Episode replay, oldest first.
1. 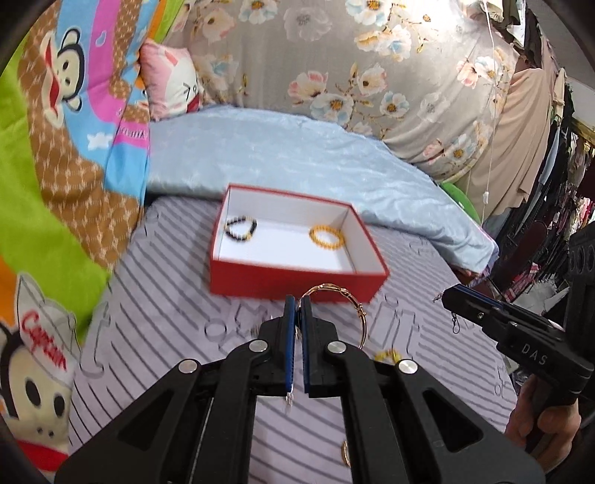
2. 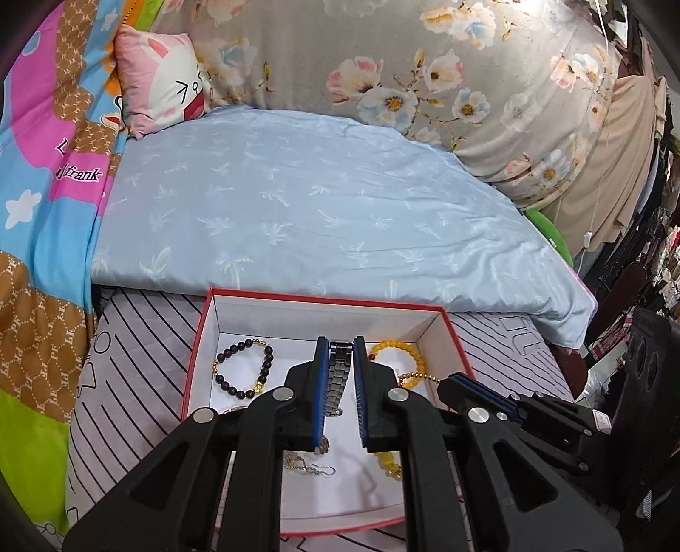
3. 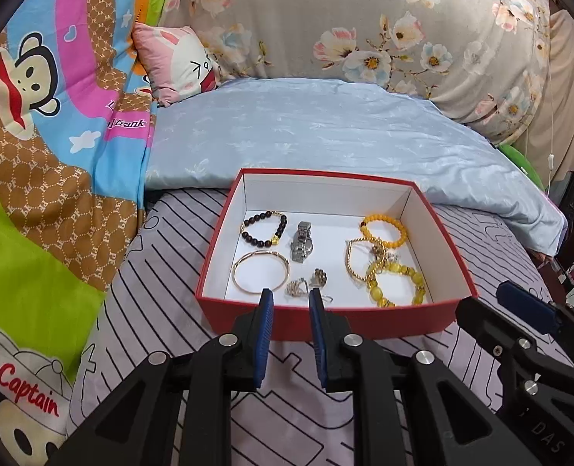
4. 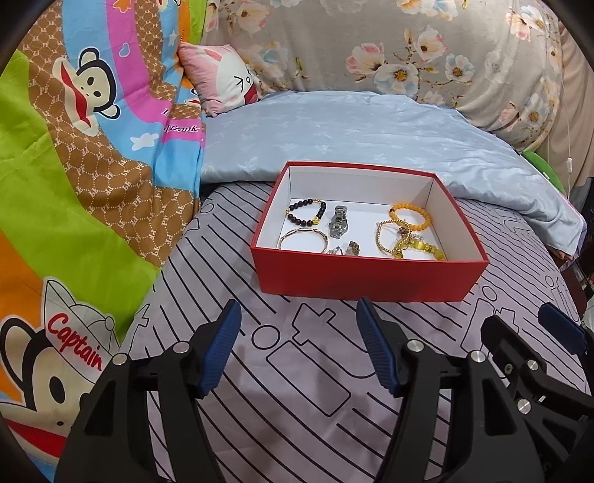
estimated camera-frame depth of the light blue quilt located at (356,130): 20 in
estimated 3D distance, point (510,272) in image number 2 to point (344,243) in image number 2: 14 in
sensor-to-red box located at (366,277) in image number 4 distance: 8 in
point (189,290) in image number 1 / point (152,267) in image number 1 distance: 3 in
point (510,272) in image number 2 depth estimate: 17 in
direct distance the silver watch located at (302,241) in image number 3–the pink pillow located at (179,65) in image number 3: 30 in
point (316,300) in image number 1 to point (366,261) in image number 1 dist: 4 in
